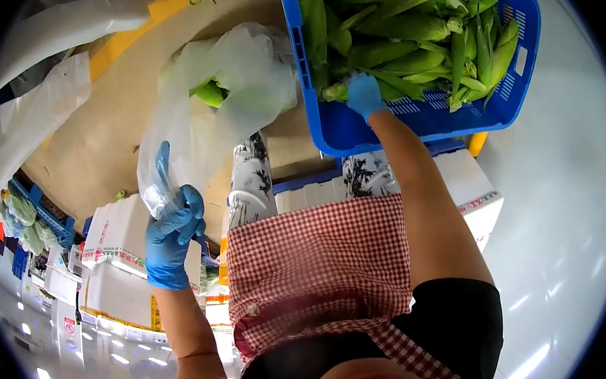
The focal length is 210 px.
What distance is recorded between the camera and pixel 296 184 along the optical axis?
35.40 inches

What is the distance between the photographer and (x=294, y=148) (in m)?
0.943

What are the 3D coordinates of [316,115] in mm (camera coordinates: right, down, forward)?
(24, -132, 369)

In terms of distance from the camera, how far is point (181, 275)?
0.244 meters

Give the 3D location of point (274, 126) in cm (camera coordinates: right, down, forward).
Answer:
(-11.5, -25.7, 84.3)

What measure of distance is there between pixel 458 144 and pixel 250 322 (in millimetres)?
1104

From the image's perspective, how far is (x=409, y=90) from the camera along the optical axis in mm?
475

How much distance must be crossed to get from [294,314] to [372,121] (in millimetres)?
426

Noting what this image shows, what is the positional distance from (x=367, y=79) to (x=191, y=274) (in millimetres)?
1280

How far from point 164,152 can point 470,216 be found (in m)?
0.920

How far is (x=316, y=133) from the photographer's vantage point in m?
0.401

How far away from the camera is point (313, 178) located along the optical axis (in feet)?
2.961

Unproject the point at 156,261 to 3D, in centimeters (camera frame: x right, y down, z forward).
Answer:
(-18.0, 9.0, 20.7)

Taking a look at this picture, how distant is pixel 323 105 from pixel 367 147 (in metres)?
0.172

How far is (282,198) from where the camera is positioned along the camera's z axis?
875 mm

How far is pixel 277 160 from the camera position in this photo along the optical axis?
0.927 metres

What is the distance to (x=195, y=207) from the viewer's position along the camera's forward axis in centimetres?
21.9

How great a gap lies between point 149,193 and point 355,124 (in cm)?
46.9
